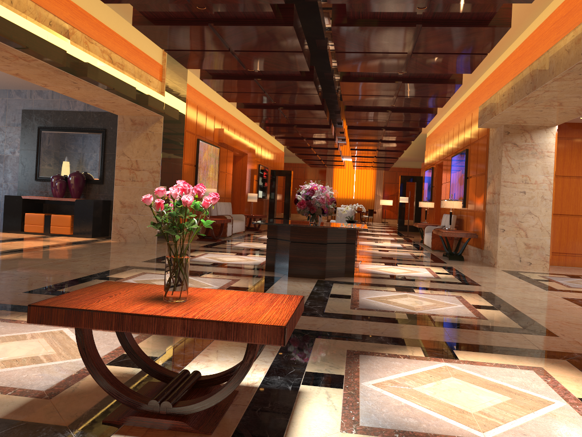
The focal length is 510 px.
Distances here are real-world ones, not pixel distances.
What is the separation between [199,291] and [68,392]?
33.0 inches

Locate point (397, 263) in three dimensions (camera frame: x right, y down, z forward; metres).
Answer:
(2.03, 0.84, 9.64)

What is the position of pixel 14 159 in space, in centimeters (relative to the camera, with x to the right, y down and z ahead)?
(-682, -145, 1243)

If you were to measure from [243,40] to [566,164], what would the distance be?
24.3ft

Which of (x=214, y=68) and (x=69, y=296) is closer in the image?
(x=69, y=296)

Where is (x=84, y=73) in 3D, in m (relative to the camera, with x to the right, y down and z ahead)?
(-3.15, -2.21, 7.63)

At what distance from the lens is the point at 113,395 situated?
2.38 m

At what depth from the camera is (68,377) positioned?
2.88 meters

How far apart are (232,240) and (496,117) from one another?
6827mm

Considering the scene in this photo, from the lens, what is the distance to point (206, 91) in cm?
1393

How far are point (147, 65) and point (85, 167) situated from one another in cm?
349

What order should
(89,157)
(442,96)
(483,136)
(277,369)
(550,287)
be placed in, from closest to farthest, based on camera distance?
(277,369), (550,287), (442,96), (483,136), (89,157)

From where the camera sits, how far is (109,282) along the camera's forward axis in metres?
2.92

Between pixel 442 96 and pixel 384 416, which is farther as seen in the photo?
pixel 442 96

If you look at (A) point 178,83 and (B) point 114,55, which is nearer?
(B) point 114,55

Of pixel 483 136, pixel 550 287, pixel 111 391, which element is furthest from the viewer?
pixel 483 136

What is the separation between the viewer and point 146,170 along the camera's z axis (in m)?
10.9

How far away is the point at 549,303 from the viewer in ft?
20.0

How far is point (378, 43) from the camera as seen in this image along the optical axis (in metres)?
6.85

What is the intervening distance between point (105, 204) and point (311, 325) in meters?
8.81

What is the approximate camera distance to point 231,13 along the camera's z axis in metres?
6.28

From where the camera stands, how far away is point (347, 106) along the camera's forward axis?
472 inches

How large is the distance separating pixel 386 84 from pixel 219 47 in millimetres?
3306
